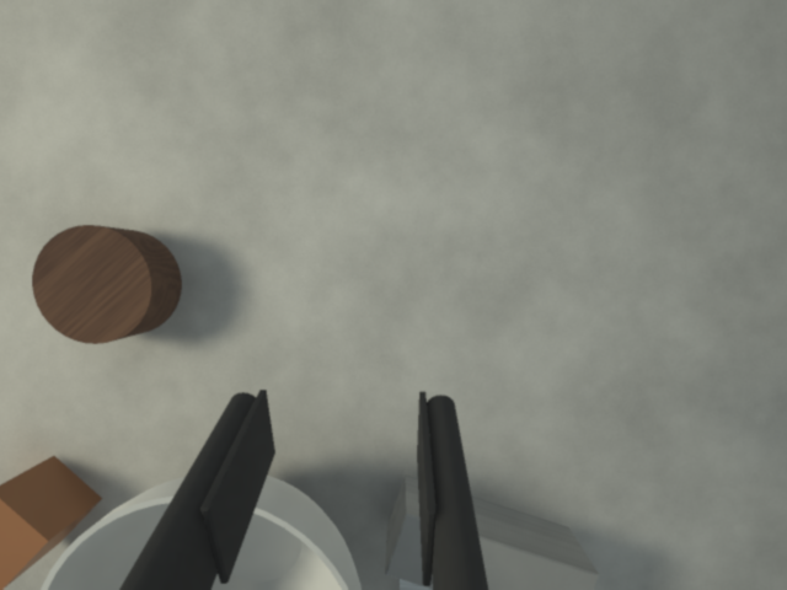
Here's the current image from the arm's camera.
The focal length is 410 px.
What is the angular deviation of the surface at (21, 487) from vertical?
~0°.

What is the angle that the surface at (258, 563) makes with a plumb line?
~90°.

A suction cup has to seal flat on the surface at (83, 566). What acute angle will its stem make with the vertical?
~80°.

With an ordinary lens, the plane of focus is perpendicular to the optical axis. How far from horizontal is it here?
~4°.

